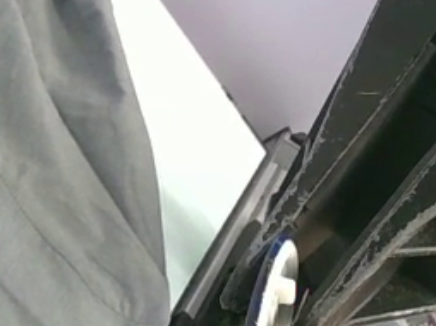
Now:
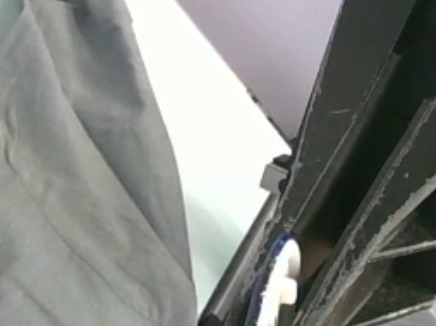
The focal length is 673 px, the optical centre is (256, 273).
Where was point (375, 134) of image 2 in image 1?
[396, 126]
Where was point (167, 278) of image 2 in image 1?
[140, 273]
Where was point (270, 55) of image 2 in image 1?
[246, 53]
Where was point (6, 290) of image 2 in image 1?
out of view
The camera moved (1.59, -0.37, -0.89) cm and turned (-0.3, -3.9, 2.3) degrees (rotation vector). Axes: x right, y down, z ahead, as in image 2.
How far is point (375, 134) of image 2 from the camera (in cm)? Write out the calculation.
Same point in image 1: (396, 126)
Lens distortion: small
Without the rotation = (396, 126) rotated by (0.3, 3.9, -2.3) degrees = (438, 113)
Disparity in x = 438 − 375 = 63 px
Pixels from centre = 438 − 256 = 182 px
Depth = (focal length × move right − pixels from centre × move ahead) ÷ disparity = (673 × 1.59 − 182 × (-0.89)) ÷ 63 = (1070.07 − (-161.98)) ÷ 63 = 1232.05 ÷ 63 = 19.6 cm
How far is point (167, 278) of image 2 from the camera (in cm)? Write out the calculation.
Same point in image 1: (140, 273)
Lens distortion: small
Without the rotation = (140, 273) rotated by (0.3, 3.9, -2.3) degrees = (187, 273)
Disparity in x = 187 − 167 = 20 px
Pixels from centre = 187 − 256 = -69 px
Depth = (focal length × move right − pixels from centre × move ahead) ÷ disparity = (673 × 1.59 − (-69) × (-0.89)) ÷ 20 = (1070.07 − 61.41) ÷ 20 = 1008.66 ÷ 20 = 50.4 cm
